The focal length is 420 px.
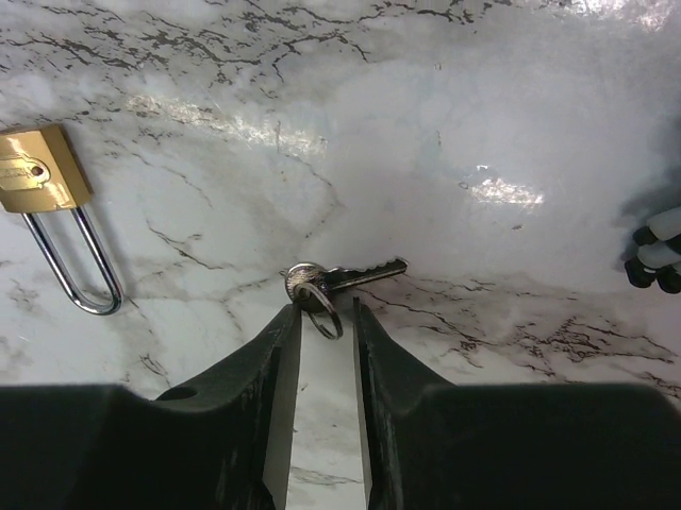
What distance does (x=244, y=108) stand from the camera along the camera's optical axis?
0.120 metres

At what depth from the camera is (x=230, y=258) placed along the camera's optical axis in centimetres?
14.9

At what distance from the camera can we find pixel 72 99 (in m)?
0.127

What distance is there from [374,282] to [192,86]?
8.2cm

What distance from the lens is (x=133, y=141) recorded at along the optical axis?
131 millimetres

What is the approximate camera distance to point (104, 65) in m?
0.120

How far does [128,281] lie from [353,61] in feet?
0.392

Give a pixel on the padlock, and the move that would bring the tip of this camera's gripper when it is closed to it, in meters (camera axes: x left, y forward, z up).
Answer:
(43,181), offset (0.089, -0.018, 0.044)

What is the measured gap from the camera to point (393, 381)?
7.9cm

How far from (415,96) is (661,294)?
9.7 cm

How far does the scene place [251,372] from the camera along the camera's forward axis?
85 millimetres

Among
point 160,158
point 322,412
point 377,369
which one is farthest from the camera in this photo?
point 322,412

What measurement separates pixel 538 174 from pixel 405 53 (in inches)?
1.93

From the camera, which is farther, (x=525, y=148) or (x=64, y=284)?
(x=64, y=284)

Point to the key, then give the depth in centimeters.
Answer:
(342, 279), 14.5 centimeters

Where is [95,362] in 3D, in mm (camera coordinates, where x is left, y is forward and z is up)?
(117, 195, -50)

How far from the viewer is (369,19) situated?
10.2 cm

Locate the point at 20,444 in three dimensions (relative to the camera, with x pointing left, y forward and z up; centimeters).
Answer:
(2.4, 3.1, -1.4)
